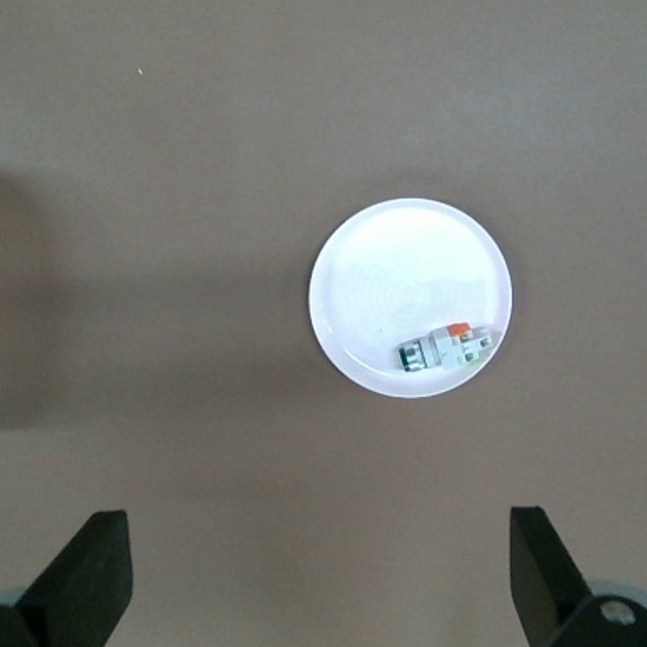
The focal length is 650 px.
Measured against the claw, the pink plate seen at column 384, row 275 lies right.
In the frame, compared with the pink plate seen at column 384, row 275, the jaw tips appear lower.
